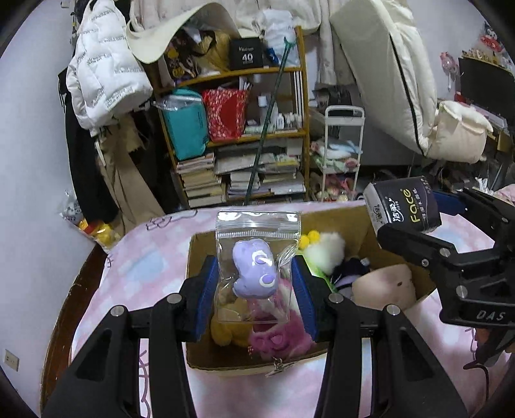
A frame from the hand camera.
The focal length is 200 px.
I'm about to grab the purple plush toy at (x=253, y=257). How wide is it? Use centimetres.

about 2.4 centimetres

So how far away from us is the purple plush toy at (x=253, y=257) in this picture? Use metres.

about 0.123 metres

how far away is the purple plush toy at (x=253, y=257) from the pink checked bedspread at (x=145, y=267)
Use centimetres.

about 30.2 centimetres

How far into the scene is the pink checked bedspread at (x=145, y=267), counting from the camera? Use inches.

about 12.9 inches

